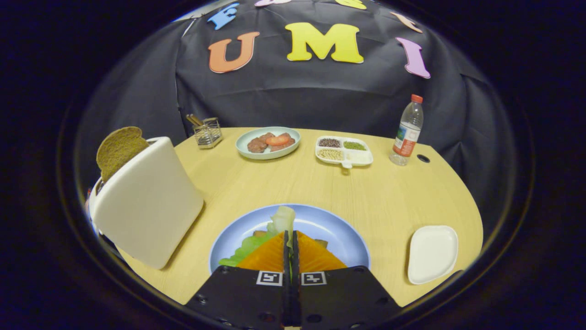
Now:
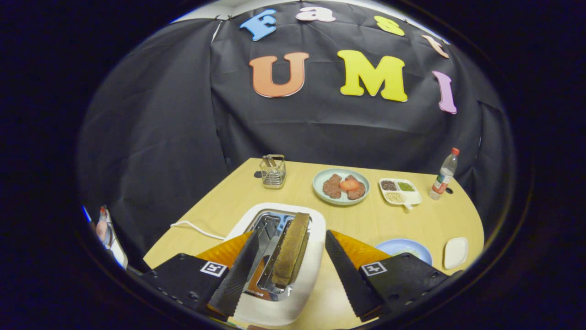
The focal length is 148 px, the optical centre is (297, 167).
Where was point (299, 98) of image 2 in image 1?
[248, 70]
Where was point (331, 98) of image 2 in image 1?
[278, 66]
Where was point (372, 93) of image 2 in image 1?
[321, 57]
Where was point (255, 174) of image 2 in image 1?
[200, 140]
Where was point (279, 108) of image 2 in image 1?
[229, 80]
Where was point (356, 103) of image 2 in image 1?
[305, 67]
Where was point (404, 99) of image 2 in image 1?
[360, 60]
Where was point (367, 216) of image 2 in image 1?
[284, 172]
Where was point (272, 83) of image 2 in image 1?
[225, 60]
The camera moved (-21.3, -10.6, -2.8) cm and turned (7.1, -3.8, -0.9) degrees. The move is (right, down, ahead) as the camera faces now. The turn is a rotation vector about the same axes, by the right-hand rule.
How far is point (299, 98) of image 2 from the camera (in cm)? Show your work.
Match in image 1: (248, 70)
Lens distortion: too large to triangulate
Depth ~ 64.4 cm
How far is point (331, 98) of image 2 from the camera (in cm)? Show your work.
Match in image 1: (278, 66)
Lens distortion: too large to triangulate
Depth ~ 61.8 cm
